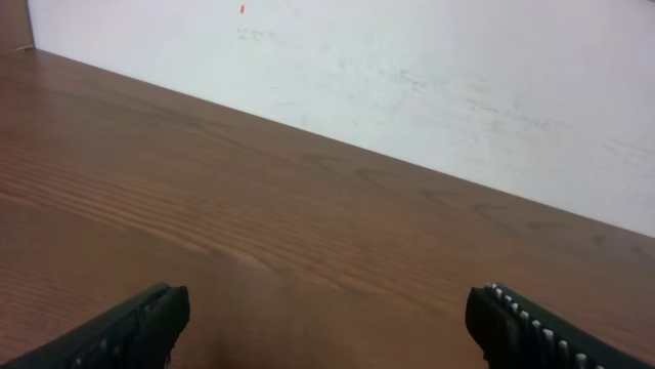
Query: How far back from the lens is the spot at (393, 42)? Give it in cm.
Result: Its depth is about 53.1 cm.
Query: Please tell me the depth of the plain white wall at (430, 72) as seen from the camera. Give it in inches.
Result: The plain white wall at (430, 72) sits about 21.6 in away.
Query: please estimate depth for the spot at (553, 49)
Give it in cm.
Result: Looks like 52.1 cm.
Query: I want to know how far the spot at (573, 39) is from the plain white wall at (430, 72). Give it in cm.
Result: approx 22.1 cm
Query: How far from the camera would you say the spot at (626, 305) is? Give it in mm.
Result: About 439 mm from the camera.
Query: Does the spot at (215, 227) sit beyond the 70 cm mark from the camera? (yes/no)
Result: No.
